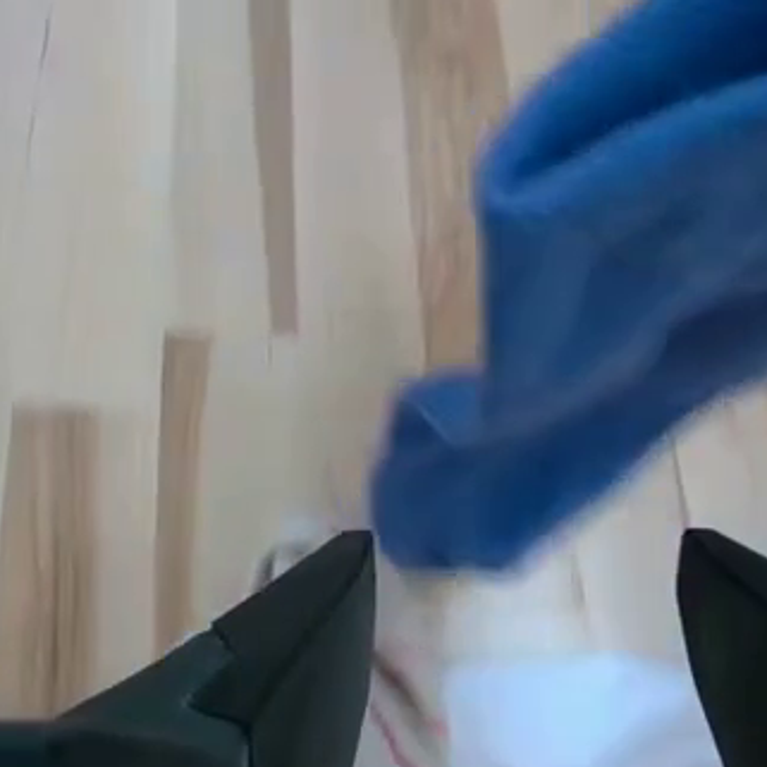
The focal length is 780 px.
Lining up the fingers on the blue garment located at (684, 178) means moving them 0.01 meters right and 0.05 meters up.
